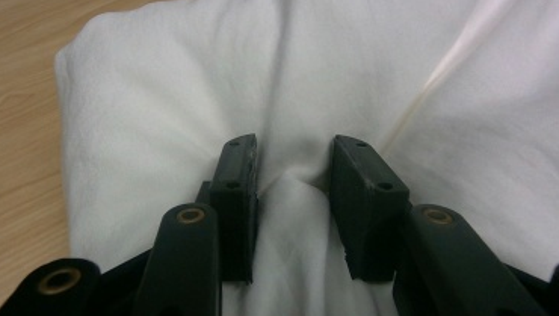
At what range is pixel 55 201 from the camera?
14.3 centimetres

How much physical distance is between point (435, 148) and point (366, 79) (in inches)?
1.47

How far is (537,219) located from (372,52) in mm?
78

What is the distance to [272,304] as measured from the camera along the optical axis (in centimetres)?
8.6

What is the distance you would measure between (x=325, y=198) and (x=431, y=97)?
0.07m

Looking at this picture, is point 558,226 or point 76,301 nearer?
point 76,301

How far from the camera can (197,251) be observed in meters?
0.06

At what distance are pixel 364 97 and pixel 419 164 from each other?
3.2 cm

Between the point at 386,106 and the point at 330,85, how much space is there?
0.082 ft

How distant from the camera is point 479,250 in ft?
0.21

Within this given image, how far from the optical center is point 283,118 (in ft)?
0.39

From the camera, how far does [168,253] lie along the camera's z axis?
0.197 ft

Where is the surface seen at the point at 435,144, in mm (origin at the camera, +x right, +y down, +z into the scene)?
(60, -5, 128)

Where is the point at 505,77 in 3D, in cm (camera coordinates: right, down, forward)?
(9.1, -3.2, 13.5)

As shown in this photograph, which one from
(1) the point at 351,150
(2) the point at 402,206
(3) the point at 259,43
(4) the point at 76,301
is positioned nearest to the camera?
(4) the point at 76,301

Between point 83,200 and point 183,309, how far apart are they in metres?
0.07

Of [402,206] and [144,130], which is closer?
[402,206]

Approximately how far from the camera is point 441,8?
0.14m

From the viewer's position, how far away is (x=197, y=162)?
4.58 inches

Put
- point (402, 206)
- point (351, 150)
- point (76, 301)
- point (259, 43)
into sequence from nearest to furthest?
point (76, 301) < point (402, 206) < point (351, 150) < point (259, 43)

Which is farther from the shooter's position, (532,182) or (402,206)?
(532,182)

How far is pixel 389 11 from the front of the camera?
0.438 feet

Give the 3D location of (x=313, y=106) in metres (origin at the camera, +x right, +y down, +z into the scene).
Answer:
(0.012, -0.019, 0.120)
